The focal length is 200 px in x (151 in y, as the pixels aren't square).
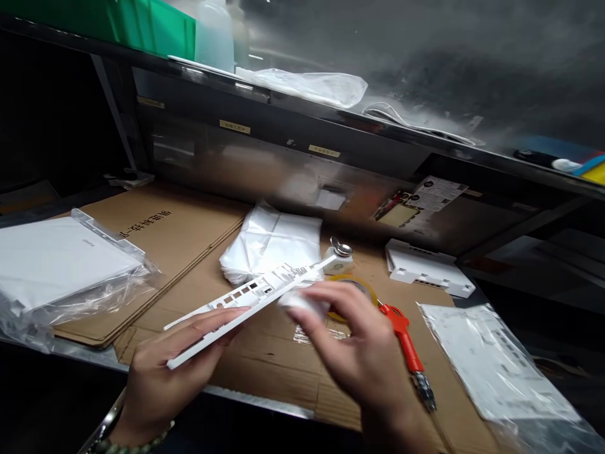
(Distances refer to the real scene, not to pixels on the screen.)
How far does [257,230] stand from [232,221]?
9.4 centimetres

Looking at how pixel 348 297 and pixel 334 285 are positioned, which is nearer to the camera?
pixel 348 297

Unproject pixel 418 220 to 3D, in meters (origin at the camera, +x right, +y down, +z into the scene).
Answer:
(0.340, -0.025, 0.578)

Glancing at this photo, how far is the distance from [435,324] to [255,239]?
0.477m

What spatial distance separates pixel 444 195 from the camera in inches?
19.29

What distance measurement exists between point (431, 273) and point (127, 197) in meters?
0.875

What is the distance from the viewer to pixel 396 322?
1.290ft

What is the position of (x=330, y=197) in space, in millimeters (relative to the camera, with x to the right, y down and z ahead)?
(78, -108, 546)

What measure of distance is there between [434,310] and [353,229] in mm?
337

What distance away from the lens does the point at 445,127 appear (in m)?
0.401

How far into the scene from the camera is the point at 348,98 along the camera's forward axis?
13.10 inches

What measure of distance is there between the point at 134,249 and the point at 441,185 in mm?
678

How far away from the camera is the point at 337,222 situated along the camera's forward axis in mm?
625

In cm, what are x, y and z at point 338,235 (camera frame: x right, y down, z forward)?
(11.8, 3.5, 63.9)

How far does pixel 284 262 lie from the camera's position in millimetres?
414

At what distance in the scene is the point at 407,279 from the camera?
1.739ft

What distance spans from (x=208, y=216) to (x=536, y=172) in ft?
2.326

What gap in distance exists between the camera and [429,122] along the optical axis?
402 mm

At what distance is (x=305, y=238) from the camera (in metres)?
0.529
